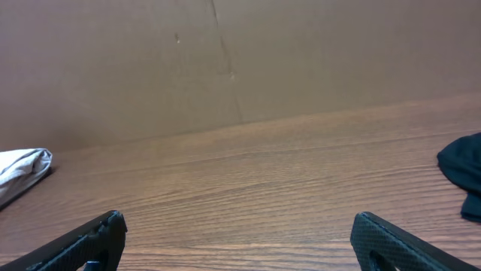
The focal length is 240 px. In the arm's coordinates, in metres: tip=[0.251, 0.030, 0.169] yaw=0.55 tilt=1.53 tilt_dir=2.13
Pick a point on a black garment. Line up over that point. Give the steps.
Black garment: pixel (460, 156)
Where the gripper would land: below the image
Error right in the image ≈ 0.285 m
Error up in the image ≈ 0.225 m
Image right, in the arm's axes = (cos(yaw), sin(yaw)) = (cos(0.55), sin(0.55)) = (0.853, 0.523)
Image up, in the arm's axes = (-sin(yaw), cos(yaw)) = (-0.523, 0.853)
Move = error right × image right + error up × image up = 0.285 × (0.853, 0.523) + 0.225 × (-0.523, 0.853) = (0.125, 0.341) m
Goal = tip + move = (0.251, 0.030) + (0.125, 0.341) = (0.376, 0.371) m
Distance to move = √(0.125² + 0.341²) = 0.363 m
Lined up before the move (within 0.02 m)? 0.363 ≥ 0.02, so no
